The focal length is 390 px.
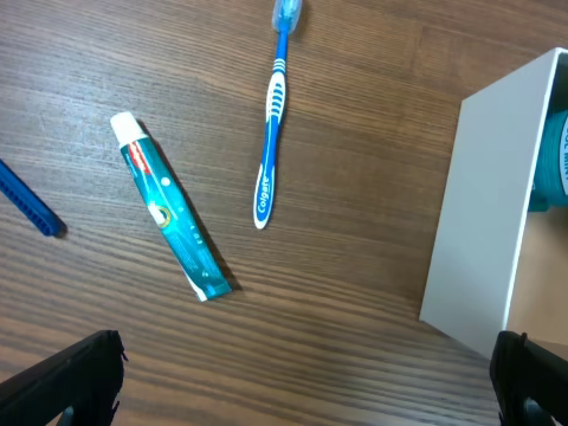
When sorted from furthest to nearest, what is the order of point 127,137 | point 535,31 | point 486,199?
point 535,31 → point 127,137 → point 486,199

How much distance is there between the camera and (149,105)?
29.0cm

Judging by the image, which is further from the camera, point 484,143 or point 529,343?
point 484,143

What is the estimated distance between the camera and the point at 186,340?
0.945ft

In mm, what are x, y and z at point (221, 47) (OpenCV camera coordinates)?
(-47, -126, 295)

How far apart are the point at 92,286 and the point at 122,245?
36mm

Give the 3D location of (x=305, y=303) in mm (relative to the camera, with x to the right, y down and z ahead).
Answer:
(17, 70, 296)

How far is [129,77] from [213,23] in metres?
0.07

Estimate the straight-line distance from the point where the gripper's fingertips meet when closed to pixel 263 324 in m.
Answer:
0.20

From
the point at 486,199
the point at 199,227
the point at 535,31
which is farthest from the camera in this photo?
the point at 535,31

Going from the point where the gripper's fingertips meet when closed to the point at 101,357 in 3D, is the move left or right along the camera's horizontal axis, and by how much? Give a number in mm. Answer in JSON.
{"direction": "left", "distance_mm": 47}

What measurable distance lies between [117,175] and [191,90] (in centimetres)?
8.3

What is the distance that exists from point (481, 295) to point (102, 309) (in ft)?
0.85

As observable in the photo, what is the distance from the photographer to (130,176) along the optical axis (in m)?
0.29

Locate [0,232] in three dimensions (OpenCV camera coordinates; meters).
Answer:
(-0.197, 0.014, 0.279)

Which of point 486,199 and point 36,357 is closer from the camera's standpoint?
point 486,199

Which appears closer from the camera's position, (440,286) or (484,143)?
(484,143)

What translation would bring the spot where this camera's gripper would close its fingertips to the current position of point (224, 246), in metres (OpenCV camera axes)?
(-0.050, -0.009, 0.197)

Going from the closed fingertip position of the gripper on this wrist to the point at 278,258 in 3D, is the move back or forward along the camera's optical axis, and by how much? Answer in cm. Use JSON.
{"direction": "forward", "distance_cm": 20.0}

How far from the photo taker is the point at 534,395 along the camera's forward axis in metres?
0.07

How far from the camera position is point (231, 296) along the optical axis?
0.956 ft

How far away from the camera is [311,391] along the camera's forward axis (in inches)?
11.58

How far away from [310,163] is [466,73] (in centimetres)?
15.4

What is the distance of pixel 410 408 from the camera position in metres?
0.30

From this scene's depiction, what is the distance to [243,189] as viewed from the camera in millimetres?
294

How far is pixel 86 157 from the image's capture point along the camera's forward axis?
11.22 inches

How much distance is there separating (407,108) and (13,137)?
293 millimetres
